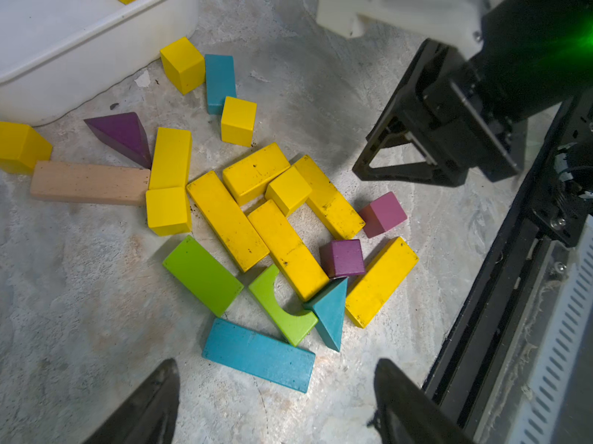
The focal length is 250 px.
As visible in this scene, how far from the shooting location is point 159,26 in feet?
0.731

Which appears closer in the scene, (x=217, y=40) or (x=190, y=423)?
(x=190, y=423)

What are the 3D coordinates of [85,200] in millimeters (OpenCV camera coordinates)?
(-180, -17, 199)

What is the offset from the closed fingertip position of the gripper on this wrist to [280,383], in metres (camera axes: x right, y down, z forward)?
(-0.006, 0.071, 0.105)

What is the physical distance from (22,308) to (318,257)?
24.6cm

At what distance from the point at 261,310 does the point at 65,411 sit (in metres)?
0.159

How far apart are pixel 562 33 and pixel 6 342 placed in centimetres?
36.9

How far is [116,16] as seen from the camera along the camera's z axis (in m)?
0.187

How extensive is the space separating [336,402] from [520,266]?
25.4 centimetres

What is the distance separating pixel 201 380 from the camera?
0.195 metres

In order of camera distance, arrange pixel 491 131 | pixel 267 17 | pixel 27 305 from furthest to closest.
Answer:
pixel 267 17, pixel 27 305, pixel 491 131

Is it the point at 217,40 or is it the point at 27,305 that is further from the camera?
the point at 217,40

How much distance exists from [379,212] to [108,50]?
0.273 metres

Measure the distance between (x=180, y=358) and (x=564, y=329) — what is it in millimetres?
396

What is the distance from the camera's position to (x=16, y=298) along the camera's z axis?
175mm

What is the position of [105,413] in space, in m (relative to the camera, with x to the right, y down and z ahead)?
(-0.144, 0.135, 0.173)

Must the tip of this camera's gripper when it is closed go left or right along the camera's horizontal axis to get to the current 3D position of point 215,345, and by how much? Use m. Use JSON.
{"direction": "left", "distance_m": 0.057}

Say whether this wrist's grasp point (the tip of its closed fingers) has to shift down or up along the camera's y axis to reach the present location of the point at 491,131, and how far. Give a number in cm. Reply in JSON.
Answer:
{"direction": "up", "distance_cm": 9.4}

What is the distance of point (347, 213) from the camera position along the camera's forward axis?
25.2cm

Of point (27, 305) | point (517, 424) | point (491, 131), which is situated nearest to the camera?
point (491, 131)

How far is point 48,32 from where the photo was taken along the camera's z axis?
23.1 cm

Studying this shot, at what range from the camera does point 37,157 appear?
0.194 meters

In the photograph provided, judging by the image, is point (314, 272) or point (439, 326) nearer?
point (314, 272)

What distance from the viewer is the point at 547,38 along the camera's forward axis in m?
0.119

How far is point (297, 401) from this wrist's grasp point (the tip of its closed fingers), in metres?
0.147

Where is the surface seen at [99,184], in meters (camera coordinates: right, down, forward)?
(-0.167, -0.030, 0.199)

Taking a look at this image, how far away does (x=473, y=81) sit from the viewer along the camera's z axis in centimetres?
13.5
